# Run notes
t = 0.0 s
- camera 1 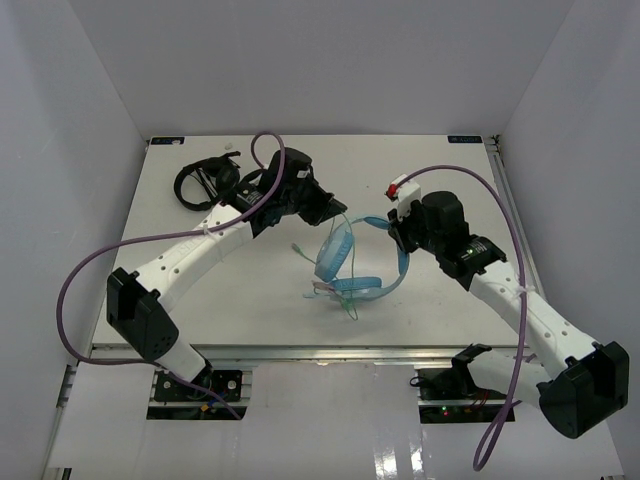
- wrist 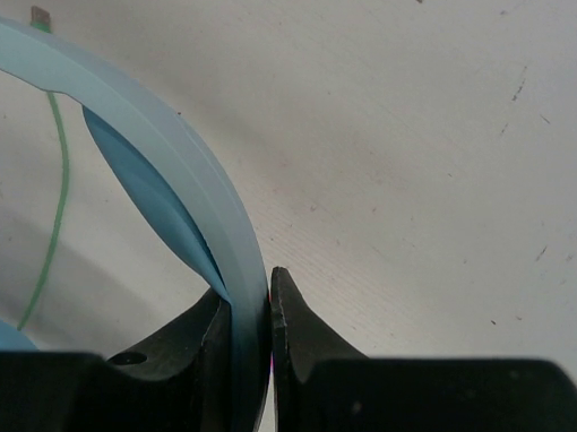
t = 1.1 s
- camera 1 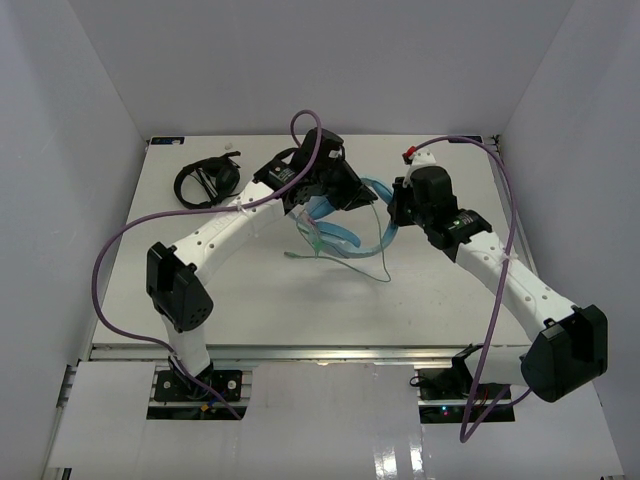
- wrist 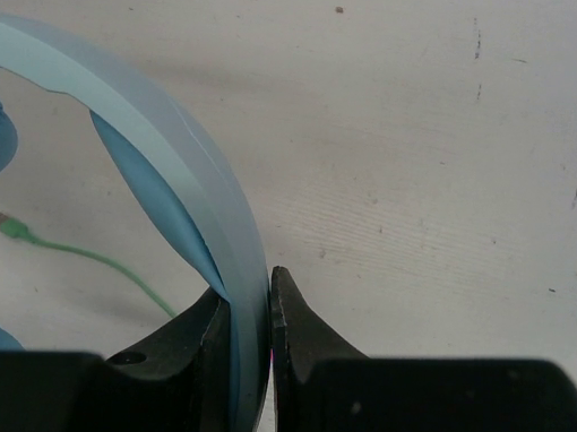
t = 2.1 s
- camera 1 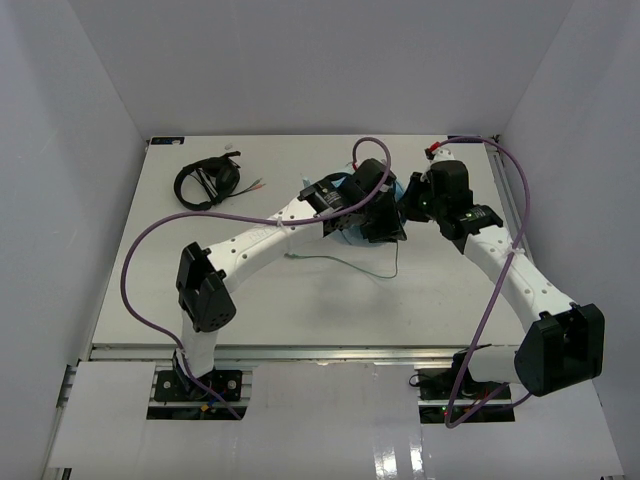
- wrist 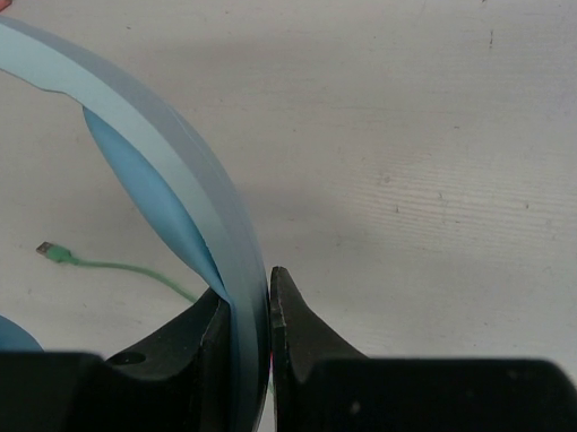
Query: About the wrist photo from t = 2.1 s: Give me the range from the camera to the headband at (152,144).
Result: Around 9.8 centimetres.
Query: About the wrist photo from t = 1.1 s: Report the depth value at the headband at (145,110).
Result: It's about 10.1 centimetres away.
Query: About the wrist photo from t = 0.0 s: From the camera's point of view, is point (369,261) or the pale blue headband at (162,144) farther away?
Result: The farther one is point (369,261).
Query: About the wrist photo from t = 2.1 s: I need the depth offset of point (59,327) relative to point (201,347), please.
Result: Approximately 31.4 centimetres.
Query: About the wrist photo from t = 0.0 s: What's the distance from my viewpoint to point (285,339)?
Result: Around 8.8 centimetres.
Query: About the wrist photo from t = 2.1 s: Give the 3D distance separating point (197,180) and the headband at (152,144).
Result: Straight line: 1.3 centimetres.
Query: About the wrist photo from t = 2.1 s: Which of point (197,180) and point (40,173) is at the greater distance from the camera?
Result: It would be point (40,173).
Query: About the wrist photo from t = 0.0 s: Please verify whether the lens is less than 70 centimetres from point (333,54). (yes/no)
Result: Yes
